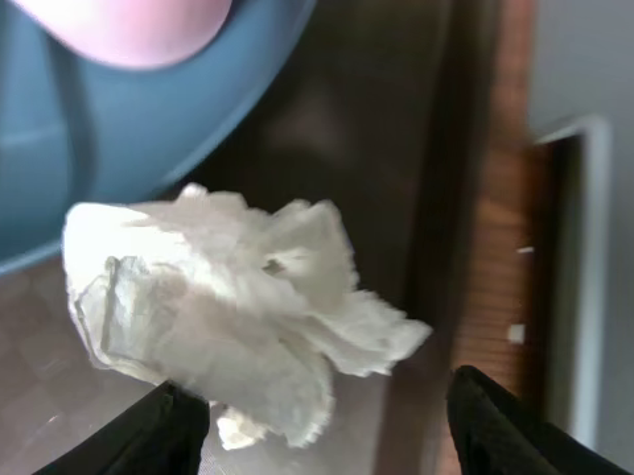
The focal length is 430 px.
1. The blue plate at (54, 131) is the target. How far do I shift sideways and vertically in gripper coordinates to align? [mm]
The alignment correction needed for the blue plate at (54, 131) in the gripper frame is 78 millimeters to the left and 46 millimeters up.
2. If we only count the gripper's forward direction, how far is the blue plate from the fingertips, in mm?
Along the tool axis, the blue plate sits beyond the tool tip by 55 millimeters.
